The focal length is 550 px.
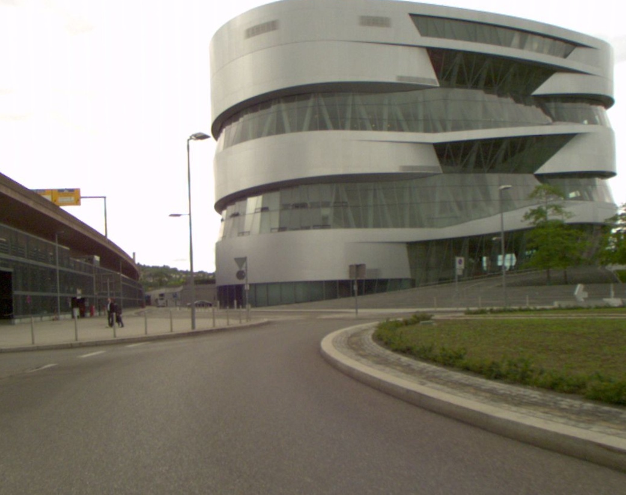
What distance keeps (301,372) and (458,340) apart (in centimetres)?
474

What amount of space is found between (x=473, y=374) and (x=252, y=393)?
3463 mm

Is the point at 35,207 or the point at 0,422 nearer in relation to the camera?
the point at 0,422

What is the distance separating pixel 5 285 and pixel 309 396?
47.3 meters

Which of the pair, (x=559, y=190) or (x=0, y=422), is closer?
(x=0, y=422)

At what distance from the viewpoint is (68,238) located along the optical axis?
68.9 metres

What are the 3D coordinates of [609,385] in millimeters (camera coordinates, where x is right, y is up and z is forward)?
(3820, -1876, 7712)

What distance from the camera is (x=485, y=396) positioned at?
735 centimetres

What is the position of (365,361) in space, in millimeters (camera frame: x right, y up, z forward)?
(953, -2351, 11184)

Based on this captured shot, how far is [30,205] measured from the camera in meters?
45.8

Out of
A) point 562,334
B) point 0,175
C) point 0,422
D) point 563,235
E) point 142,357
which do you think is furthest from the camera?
point 563,235

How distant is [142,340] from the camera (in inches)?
750

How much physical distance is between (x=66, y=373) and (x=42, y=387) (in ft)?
6.81

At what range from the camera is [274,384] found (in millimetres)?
9456

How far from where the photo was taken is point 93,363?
1363 centimetres

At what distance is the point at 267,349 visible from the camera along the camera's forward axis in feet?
49.3

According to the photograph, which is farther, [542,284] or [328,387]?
[542,284]

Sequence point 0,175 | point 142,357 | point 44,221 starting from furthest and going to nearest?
point 44,221 > point 0,175 > point 142,357

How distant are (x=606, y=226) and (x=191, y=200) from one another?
69446 mm

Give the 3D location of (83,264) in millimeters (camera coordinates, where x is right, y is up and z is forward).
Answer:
(-26141, -1976, 58337)

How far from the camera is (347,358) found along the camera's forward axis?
11.2m

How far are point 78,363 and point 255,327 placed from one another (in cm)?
1325

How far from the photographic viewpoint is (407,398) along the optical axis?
709 cm
